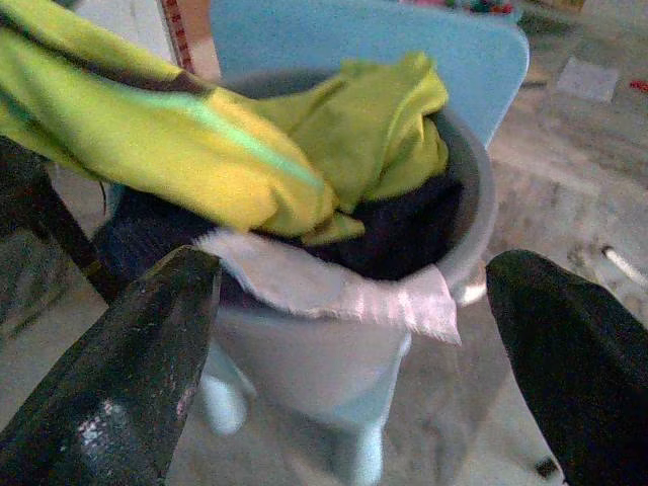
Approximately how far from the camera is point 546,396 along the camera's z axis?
7.9 centimetres

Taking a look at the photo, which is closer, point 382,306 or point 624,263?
point 382,306

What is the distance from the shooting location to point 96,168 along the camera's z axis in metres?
0.233

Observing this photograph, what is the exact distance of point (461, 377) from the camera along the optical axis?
0.805 meters

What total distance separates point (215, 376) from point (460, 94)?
1.523ft

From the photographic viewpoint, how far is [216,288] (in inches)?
3.88

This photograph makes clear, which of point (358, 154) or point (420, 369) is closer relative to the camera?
point (358, 154)

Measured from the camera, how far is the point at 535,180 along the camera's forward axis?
1141 millimetres

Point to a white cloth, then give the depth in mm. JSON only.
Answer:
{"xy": [324, 288], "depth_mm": 234}

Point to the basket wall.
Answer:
[303, 375]

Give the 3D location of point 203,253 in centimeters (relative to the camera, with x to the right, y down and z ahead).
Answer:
(-2.9, 0.3, 9.6)

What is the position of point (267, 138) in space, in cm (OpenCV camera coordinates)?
(-4.2, -7.5, 30.0)

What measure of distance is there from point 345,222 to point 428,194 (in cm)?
7.4

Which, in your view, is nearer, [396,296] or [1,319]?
[396,296]

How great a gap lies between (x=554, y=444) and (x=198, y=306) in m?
0.074

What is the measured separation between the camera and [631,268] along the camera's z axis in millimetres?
953

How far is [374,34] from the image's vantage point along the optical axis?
432 millimetres

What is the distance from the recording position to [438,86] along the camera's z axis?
1.176 feet

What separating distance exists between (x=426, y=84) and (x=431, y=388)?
0.618m
